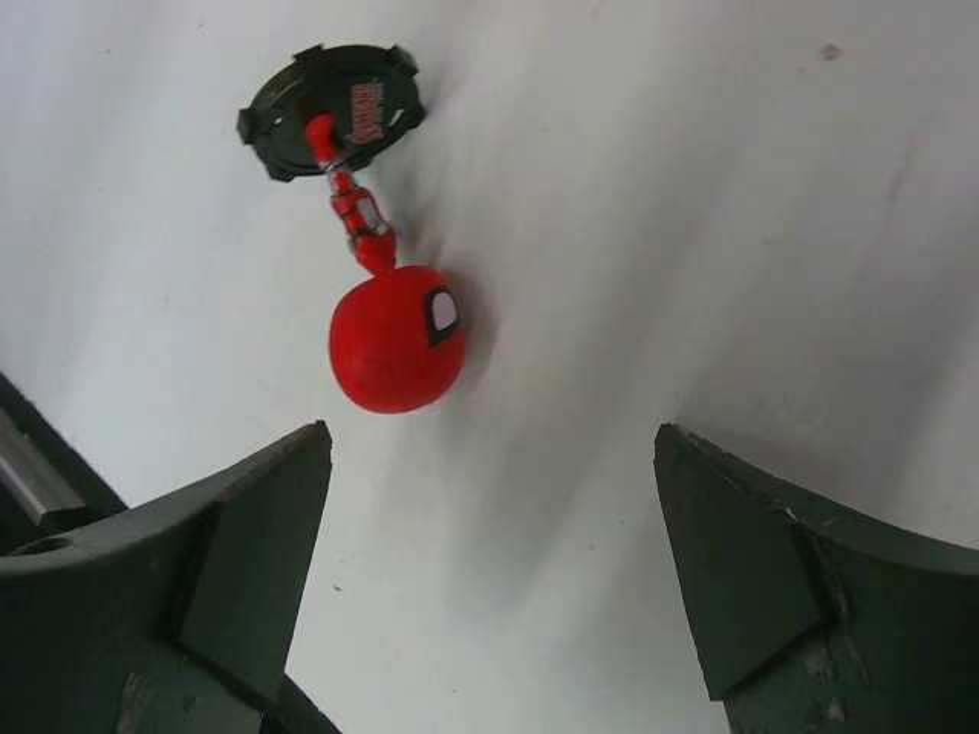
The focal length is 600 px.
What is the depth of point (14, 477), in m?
0.327
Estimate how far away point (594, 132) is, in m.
0.171
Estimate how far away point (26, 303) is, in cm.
33.7
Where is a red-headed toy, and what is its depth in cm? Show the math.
Position in the image: (395, 332)
Endpoints: (316, 47), (385, 411)
Apparent span = √((385 − 316)² + (411 − 47)²) = 370 px
Actual span ≈ 9.9 cm
Depth = focal length × actual span / apparent span = 600 × 9.9 / 370 = 16.1 cm
